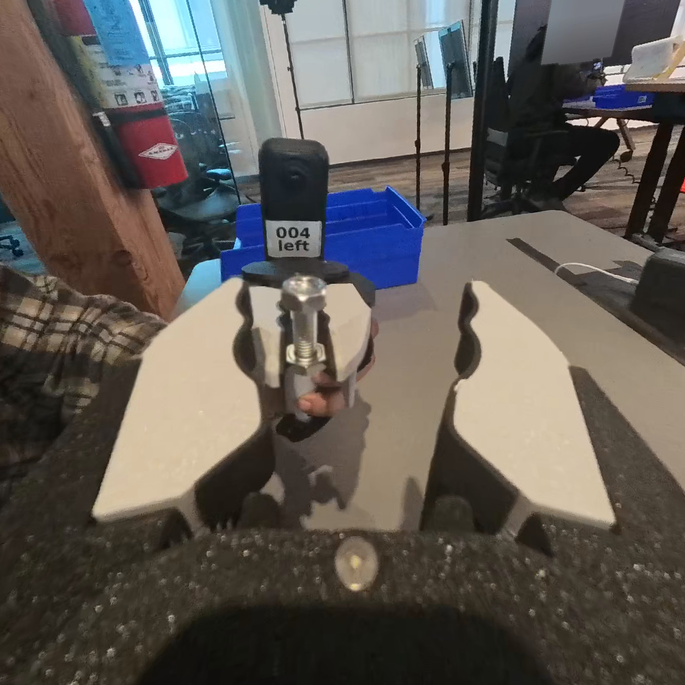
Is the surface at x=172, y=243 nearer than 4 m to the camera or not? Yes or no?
Yes.
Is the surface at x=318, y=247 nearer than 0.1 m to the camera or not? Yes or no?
No.
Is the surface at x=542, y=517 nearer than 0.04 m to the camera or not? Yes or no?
No.
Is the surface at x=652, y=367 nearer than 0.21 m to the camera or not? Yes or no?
No.
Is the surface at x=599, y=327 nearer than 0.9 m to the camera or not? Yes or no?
Yes.
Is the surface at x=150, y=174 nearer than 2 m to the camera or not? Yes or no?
Yes.
